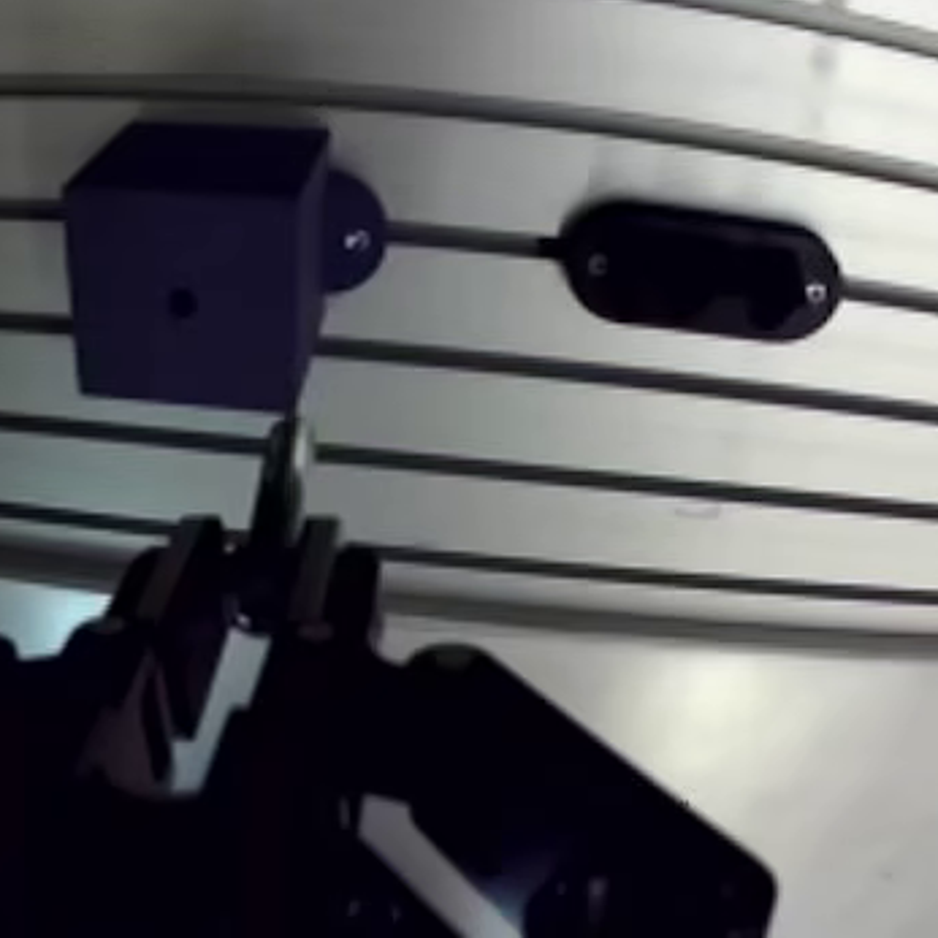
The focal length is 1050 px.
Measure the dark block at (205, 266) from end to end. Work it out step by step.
Actual size ≈ 7.9 cm
Endpoints: (69, 263), (319, 270)
Size in the image = sqrt((319 - 69)^2 + (270 - 263)^2) = 250 px
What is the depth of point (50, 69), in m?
0.34
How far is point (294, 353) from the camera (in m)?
0.32
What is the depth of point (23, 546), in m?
0.47
